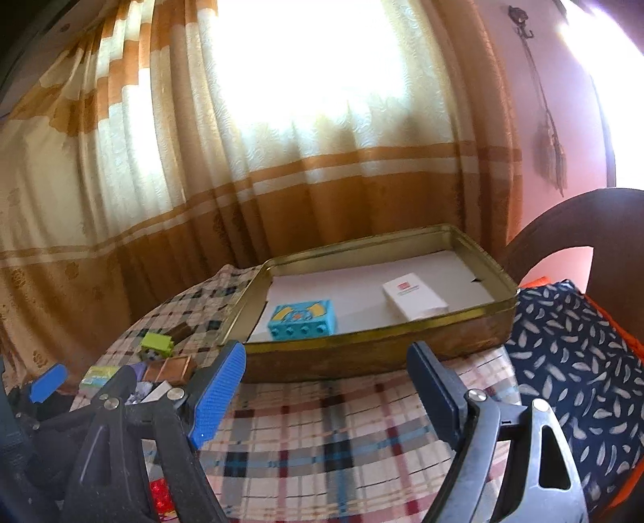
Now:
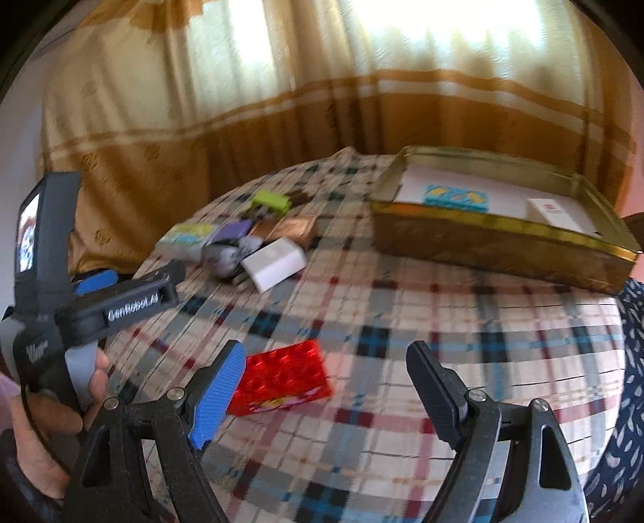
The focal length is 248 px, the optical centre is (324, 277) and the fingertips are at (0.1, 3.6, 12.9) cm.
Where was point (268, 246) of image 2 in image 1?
[155, 389]
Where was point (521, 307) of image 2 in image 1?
[370, 409]
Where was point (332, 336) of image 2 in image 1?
[207, 462]
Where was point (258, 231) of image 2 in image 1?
[150, 373]
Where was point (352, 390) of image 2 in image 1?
[223, 503]
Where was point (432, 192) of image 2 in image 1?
[276, 317]
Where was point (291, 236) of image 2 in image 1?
[171, 379]
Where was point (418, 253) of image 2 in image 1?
[270, 378]
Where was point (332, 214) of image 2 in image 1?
[209, 346]
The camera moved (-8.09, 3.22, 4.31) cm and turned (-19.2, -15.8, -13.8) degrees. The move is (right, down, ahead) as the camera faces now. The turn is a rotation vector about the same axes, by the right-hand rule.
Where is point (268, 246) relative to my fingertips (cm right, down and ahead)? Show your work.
Match in image 1: (155, 389)
Lens distortion: too large to triangulate
Depth by eye ~ 22.5 cm
Right of the camera = (x - centre x) * depth / focal length = (268 - 324) * 22.5 / 248 = -5.1 cm
Down from the camera = (y - centre y) * depth / focal length = (246 - 277) * 22.5 / 248 = -2.8 cm
Offset = (right, down, depth) - fingertips = (-5.1, -2.8, 22.5) - (0.1, 3.6, 12.9) = (-5.2, -6.4, 9.6) cm
If I closed now, would that point be between the fingertips? no
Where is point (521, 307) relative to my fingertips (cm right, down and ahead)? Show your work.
Match in image 1: (370, 409)
Lens distortion: too large to triangulate
Depth by eye ~ 14.2 cm
Right of the camera ~ 14.8 cm
Down from the camera ~ 2.3 cm
Offset = (right, down, depth) - fingertips = (14.8, 2.3, 14.2) - (0.1, 3.6, 12.9) = (14.7, -1.3, 1.3) cm
If I closed now, would that point be between the fingertips? no
